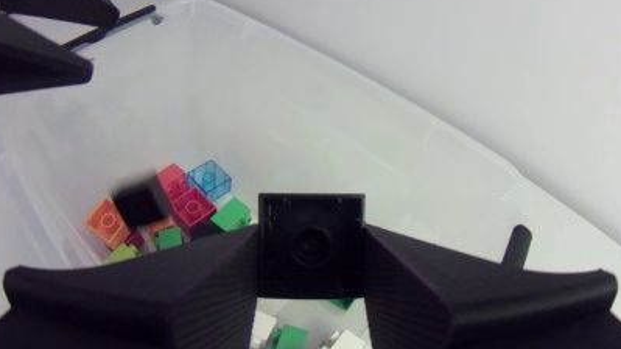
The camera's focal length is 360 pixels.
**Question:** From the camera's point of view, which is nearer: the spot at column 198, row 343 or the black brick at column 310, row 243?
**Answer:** The spot at column 198, row 343.

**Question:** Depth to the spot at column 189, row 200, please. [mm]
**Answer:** 312 mm.

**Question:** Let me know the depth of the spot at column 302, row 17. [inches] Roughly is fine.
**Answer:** 21 in.

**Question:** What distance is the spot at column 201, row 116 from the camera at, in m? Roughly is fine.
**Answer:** 0.30 m.

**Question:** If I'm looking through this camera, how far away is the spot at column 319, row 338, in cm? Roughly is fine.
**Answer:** 27 cm.

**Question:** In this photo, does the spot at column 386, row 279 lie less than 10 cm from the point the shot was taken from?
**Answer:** Yep.

